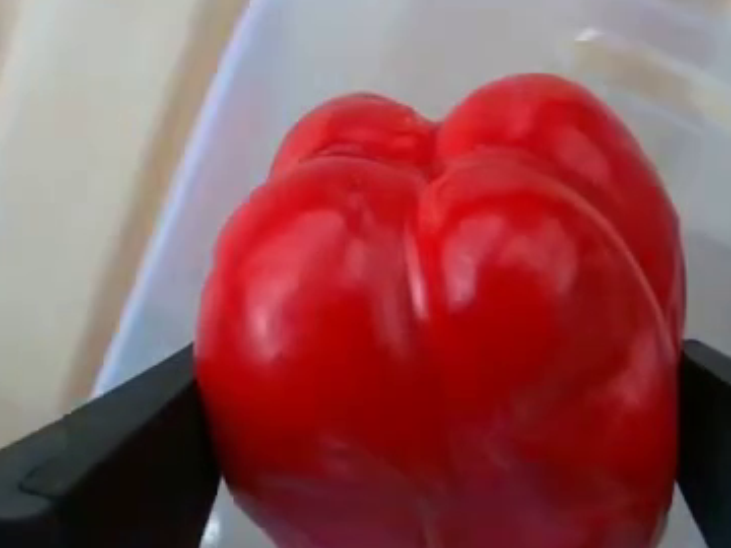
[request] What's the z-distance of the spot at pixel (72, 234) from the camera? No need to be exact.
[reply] The spot at pixel (72, 234) lies at roughly 17 centimeters from the camera.
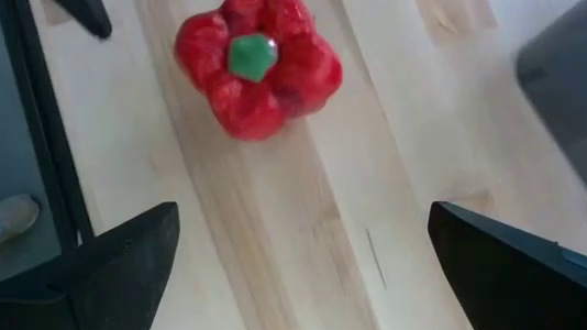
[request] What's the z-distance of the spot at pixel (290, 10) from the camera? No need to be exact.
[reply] The spot at pixel (290, 10) lies at roughly 15 centimeters from the camera.
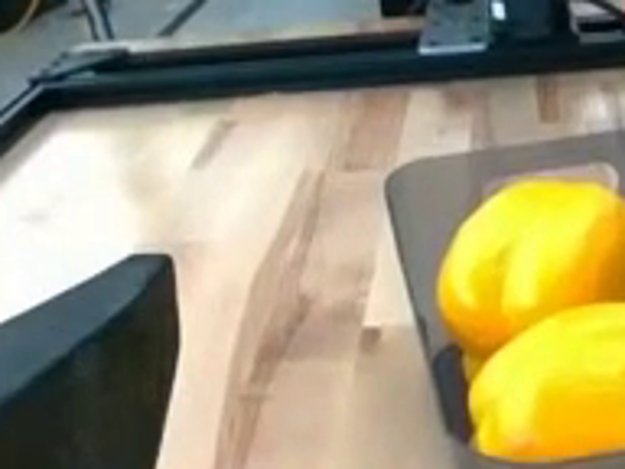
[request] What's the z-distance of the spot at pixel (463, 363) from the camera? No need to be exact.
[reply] The spot at pixel (463, 363) lies at roughly 42 centimeters from the camera.
